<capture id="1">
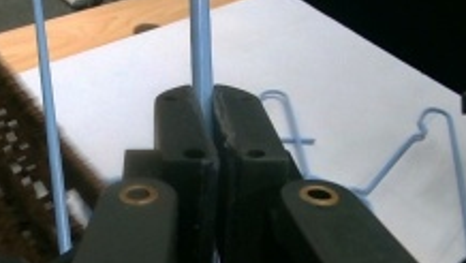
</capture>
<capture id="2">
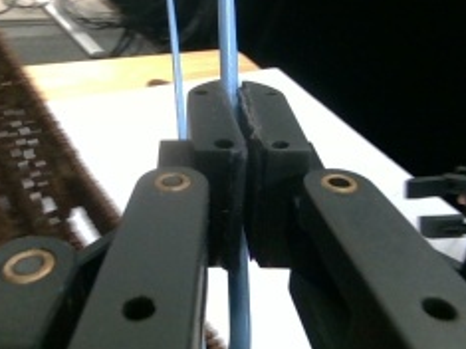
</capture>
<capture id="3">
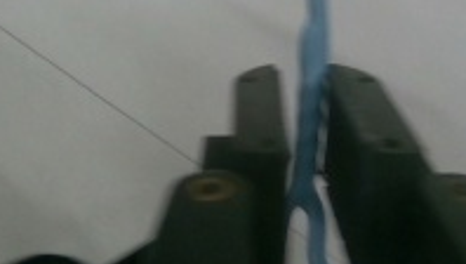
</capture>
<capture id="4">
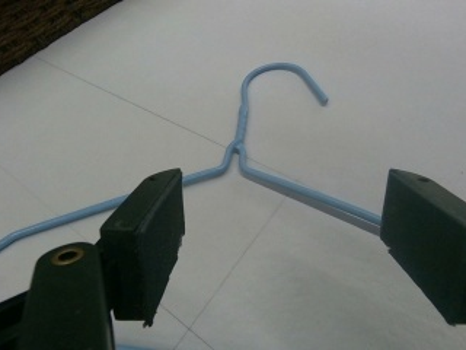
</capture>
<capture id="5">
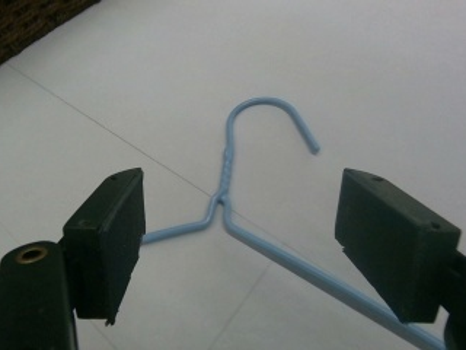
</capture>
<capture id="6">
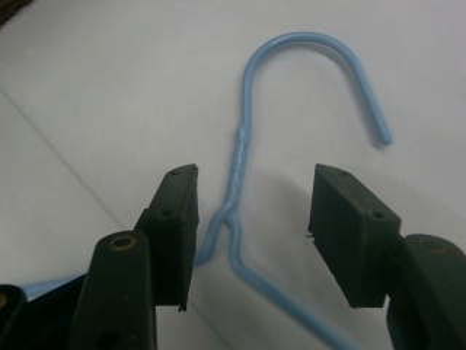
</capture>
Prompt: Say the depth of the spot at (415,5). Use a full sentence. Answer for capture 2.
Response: Measured from the camera, the spot at (415,5) is 45.7 in away.

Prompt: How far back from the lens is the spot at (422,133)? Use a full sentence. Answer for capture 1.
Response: Looking through the camera, the spot at (422,133) is about 21.9 in away.

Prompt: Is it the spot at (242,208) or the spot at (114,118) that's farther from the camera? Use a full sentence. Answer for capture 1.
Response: In terms of distance to the camera, between the spot at (242,208) and the spot at (114,118) the larger belongs to the spot at (114,118).

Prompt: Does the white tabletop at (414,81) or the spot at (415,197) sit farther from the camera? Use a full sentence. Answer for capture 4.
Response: For the white tabletop at (414,81) versus the spot at (415,197), the deeper object is the white tabletop at (414,81).

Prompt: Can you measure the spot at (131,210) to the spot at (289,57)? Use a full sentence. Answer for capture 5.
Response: The distance of the spot at (131,210) from the spot at (289,57) is about 8.1 in.

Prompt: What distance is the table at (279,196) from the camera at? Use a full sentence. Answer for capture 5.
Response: Relative to the camera, the table at (279,196) sits at a depth of 7.3 in.

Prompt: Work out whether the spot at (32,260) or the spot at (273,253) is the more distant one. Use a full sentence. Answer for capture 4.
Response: For the spot at (32,260) versus the spot at (273,253), the deeper object is the spot at (32,260).

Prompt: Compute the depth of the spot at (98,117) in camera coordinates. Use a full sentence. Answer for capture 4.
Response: The spot at (98,117) sits 9.6 in from the camera.

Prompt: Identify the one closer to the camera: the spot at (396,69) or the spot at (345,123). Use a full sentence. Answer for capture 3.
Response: Checking the spot at (396,69) against the spot at (345,123), the one with less depth is the spot at (345,123).

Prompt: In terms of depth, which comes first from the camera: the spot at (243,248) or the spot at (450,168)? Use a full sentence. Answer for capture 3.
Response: Of the spot at (243,248) and the spot at (450,168), the lower depth value goes to the spot at (243,248).

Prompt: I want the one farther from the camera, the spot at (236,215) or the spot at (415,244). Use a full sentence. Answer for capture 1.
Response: Comparing the spot at (415,244) and the spot at (236,215), the more distant object is the spot at (415,244).

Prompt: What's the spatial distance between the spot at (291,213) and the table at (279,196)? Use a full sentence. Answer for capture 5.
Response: The distance from the spot at (291,213) to the table at (279,196) is 0.5 in.

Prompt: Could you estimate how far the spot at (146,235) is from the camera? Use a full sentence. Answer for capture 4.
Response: The distance from the camera to the spot at (146,235) is 2.8 in.

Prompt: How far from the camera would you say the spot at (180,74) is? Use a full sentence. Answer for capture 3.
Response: The camera is separated from the spot at (180,74) by 6.9 in.

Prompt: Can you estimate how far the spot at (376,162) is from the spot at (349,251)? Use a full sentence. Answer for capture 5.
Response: The spot at (349,251) and the spot at (376,162) are 4.3 in apart.

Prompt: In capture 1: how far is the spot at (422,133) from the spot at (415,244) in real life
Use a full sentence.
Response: The spot at (422,133) lies at a distance from the spot at (415,244) of about 6.8 in.

